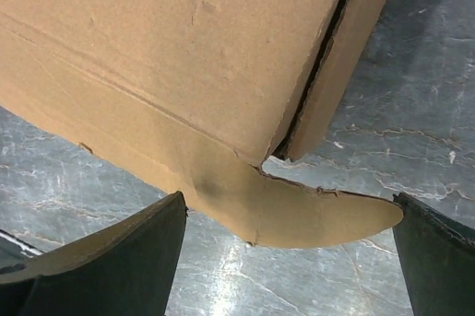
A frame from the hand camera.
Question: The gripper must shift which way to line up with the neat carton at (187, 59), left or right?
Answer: Left

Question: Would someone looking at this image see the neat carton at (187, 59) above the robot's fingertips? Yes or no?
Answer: Yes

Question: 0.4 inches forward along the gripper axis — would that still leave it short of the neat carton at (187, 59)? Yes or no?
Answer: Yes

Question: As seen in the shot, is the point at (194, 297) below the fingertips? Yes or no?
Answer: Yes

